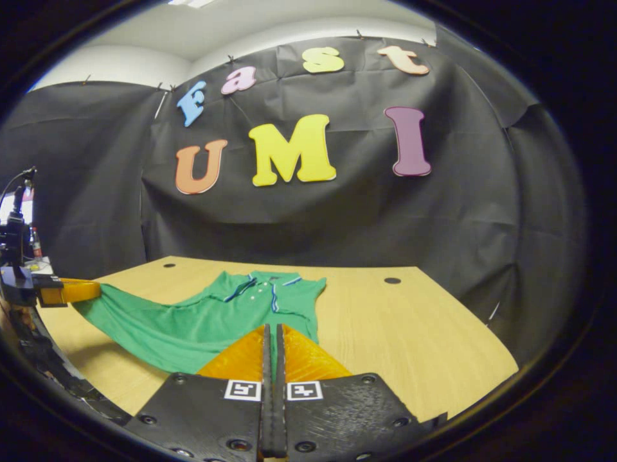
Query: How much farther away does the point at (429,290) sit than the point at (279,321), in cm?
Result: 9.9 cm
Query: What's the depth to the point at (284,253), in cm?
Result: 83.5 cm
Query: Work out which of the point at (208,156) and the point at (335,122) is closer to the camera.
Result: the point at (335,122)
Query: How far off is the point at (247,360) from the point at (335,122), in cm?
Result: 82.7 cm
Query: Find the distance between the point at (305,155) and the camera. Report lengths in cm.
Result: 74.0 cm
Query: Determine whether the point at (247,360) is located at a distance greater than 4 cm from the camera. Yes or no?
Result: yes
